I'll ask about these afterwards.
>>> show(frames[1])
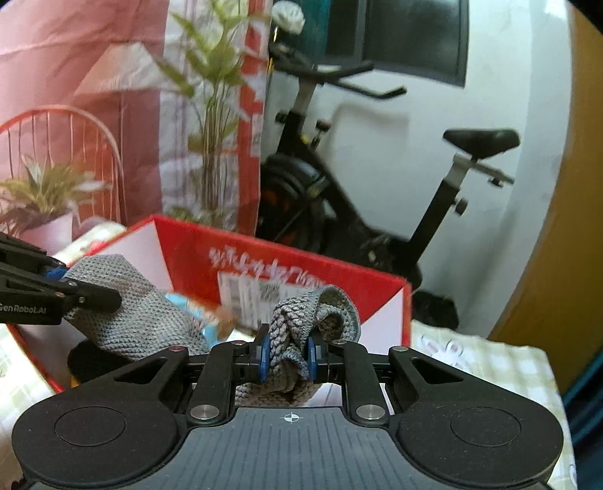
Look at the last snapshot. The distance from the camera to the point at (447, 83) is 31.7 inches.
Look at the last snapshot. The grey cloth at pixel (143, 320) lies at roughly 7.5 inches from the camera.
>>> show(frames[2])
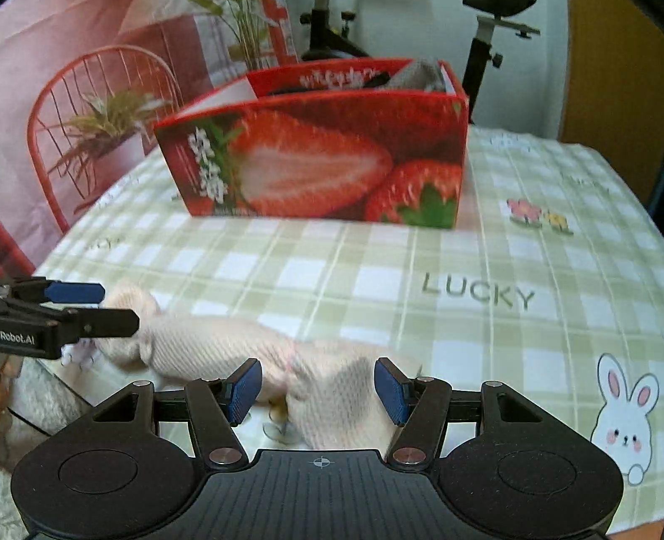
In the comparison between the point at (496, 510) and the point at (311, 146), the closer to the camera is the point at (496, 510).
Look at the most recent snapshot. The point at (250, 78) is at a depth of 16.6 inches.
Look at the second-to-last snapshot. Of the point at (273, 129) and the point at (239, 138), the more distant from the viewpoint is the point at (273, 129).
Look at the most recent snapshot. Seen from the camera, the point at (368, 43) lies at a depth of 43.7 inches.
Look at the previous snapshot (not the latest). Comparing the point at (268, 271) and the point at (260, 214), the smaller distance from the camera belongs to the point at (268, 271).
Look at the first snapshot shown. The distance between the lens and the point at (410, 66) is 36.9 inches.
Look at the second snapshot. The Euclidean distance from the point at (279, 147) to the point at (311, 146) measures 1.2 inches.
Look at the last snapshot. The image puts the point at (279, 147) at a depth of 10.3 inches.
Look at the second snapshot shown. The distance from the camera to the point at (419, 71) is 10.4 inches.
